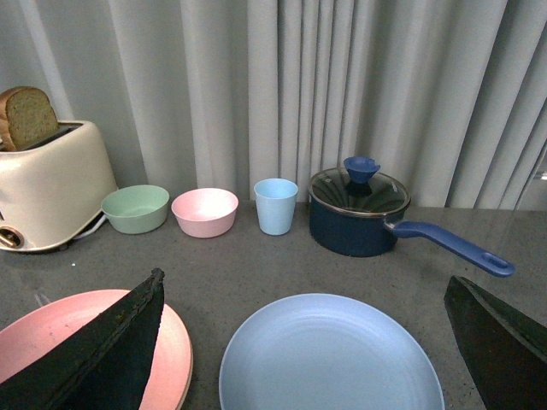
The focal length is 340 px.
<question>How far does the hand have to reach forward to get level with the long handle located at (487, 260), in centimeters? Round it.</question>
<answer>about 25cm</answer>
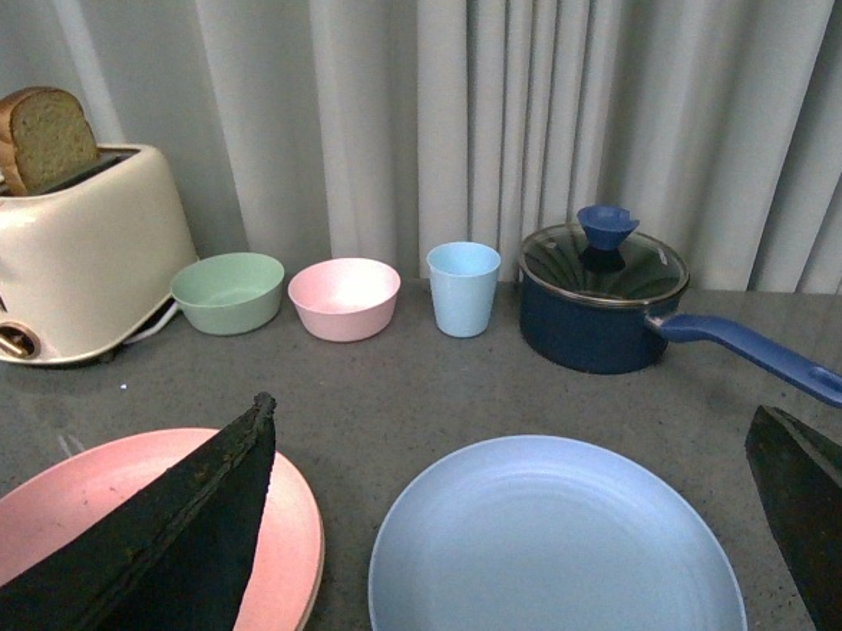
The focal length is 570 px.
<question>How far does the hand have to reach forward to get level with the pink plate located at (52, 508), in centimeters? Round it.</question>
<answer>about 18cm</answer>
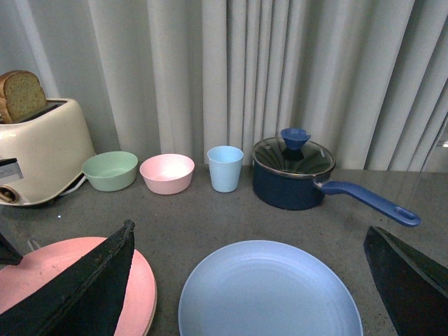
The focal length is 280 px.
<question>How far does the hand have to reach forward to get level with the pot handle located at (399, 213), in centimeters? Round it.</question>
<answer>about 25cm</answer>
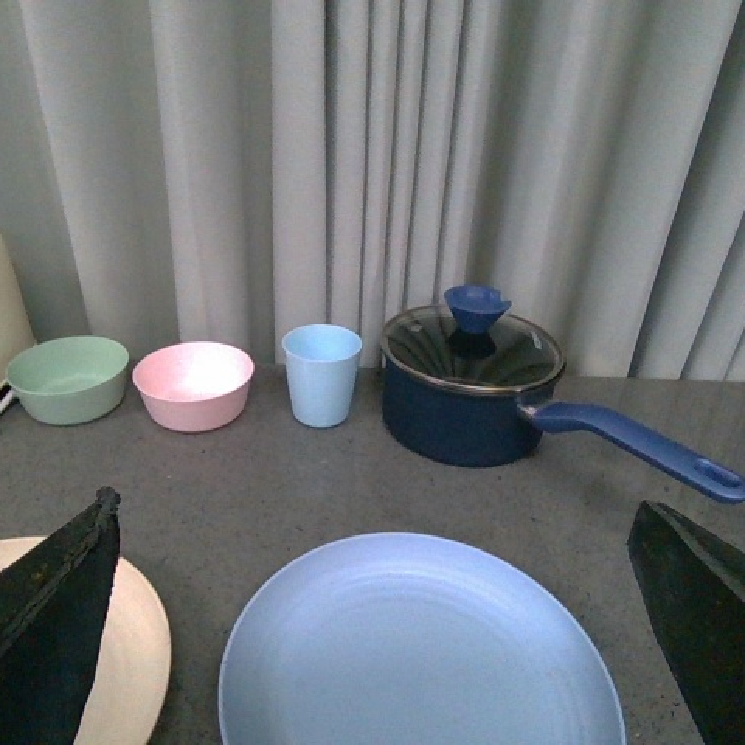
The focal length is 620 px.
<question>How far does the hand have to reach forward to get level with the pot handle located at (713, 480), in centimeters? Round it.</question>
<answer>about 24cm</answer>
